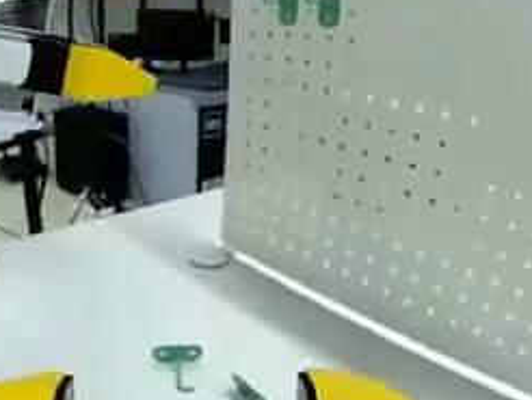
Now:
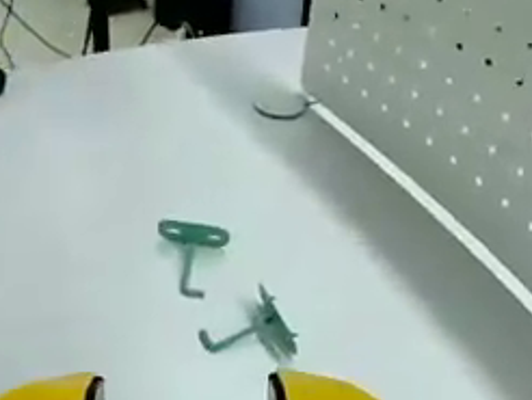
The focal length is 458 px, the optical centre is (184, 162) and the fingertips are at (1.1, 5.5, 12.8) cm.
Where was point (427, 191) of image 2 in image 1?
[345, 305]
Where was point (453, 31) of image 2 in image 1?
[344, 189]
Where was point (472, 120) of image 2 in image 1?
[373, 251]
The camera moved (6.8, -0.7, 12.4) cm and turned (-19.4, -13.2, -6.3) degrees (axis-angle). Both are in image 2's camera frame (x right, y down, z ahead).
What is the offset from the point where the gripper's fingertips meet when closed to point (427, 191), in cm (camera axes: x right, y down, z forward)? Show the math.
Same point in image 1: (345, 305)
Lens distortion: too large to triangulate
Estimated depth ≈ 31.7 cm
Right of the camera ≈ 18.7 cm
Down from the camera ≈ 2.2 cm
From the fingertips = (right, down, depth) − fingertips = (18.7, 2.2, 31.7) − (1.1, 5.5, 12.8) = (17.6, -3.3, 18.9) cm
Is that point where the fingertips would close? no
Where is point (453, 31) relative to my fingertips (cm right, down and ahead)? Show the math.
Same point in image 1: (344, 189)
Lens distortion: too large to triangulate
Estimated depth ≈ 26.0 cm
Right of the camera ≈ 18.0 cm
Down from the camera ≈ -8.8 cm
From the fingertips = (right, down, depth) − fingertips = (18.0, -8.8, 26.0) − (1.1, 5.5, 12.8) = (16.9, -14.3, 13.2) cm
Is that point where the fingertips would close? no
